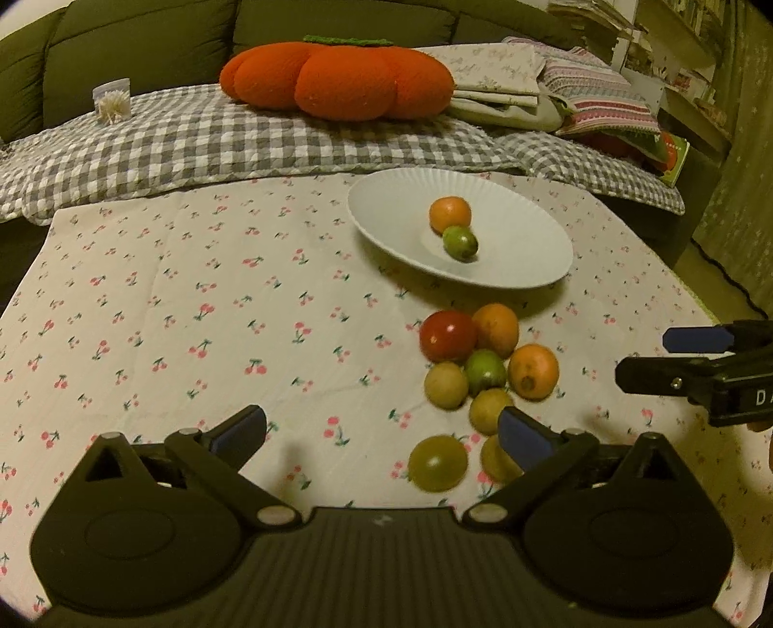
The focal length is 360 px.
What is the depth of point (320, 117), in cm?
40.4
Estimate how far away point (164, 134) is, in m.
0.35
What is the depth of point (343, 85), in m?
0.36
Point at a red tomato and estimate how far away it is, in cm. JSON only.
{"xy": [447, 334], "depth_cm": 22.1}
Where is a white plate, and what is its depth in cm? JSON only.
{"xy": [524, 249], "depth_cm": 31.9}
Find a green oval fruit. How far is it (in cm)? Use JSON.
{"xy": [460, 243], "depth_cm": 30.1}
